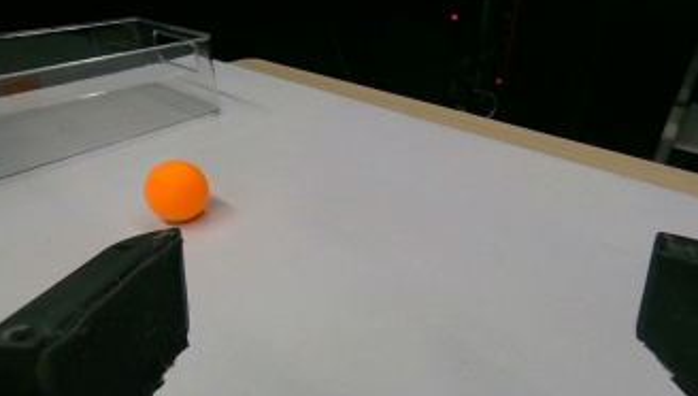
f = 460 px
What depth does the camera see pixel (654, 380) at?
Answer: 8.0 in
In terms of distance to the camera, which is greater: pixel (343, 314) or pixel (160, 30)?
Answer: pixel (160, 30)
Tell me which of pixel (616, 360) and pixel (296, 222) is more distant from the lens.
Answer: pixel (296, 222)
